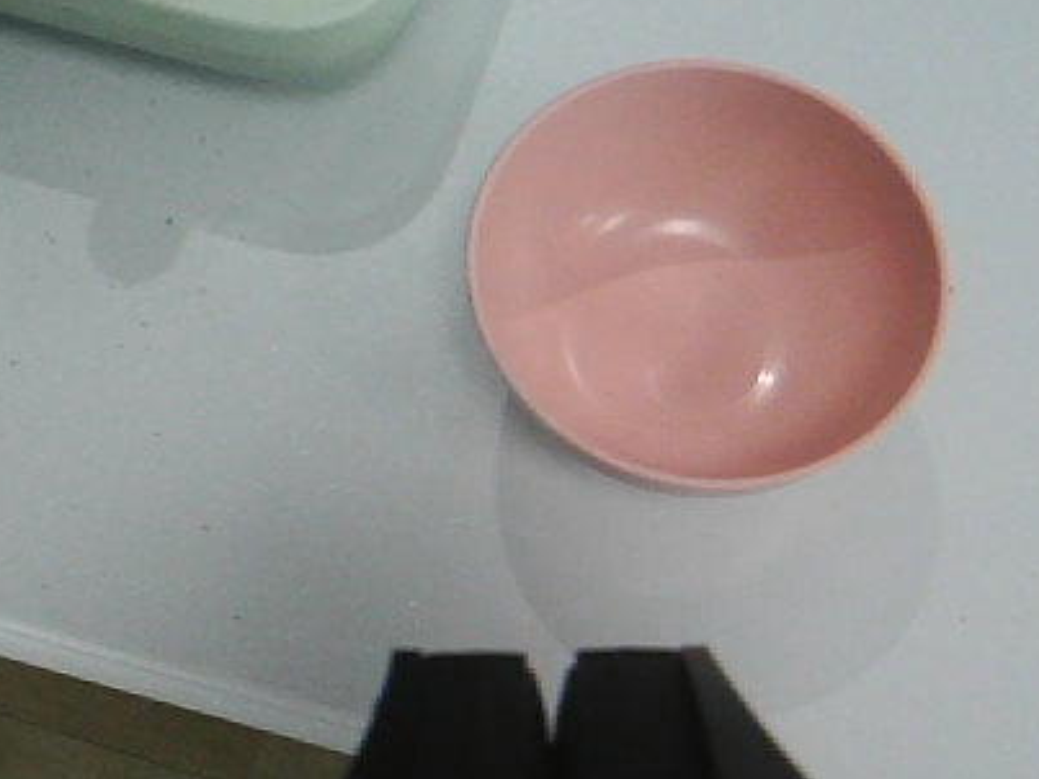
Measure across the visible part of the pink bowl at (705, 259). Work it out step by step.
Physical span ≈ 13.3 cm
Opposite edges: (591, 83), (819, 463)
Span in the image = sqrt((819 - 591)^2 + (463 - 83)^2) = 443 px
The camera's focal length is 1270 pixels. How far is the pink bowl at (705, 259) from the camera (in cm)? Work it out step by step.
Depth = focal length * physical span / span in the image = 1270 * 13.3 / 443 = 38.1 cm
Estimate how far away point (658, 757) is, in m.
0.096
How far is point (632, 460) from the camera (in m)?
0.371
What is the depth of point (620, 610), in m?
0.376
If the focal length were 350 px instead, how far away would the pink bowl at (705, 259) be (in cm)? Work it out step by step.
Depth = focal length * physical span / span in the image = 350 * 13.3 / 443 = 10.5 cm
